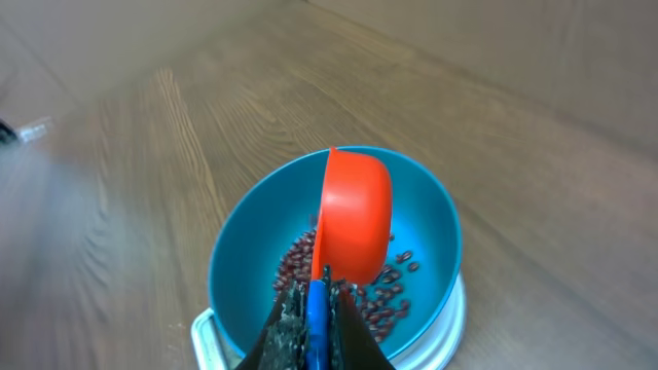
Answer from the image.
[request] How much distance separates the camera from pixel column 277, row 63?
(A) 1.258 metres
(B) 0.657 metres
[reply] (B) 0.657 metres
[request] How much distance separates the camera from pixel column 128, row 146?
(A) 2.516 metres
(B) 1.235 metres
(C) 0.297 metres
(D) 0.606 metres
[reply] (D) 0.606 metres
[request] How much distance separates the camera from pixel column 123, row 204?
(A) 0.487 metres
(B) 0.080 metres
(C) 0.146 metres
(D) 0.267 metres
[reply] (A) 0.487 metres
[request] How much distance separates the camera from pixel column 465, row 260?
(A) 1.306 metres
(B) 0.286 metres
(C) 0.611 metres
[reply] (B) 0.286 metres
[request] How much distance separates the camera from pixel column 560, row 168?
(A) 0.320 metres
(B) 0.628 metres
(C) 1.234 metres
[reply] (A) 0.320 metres
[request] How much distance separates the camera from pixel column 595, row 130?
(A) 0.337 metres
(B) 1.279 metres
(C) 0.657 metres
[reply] (A) 0.337 metres
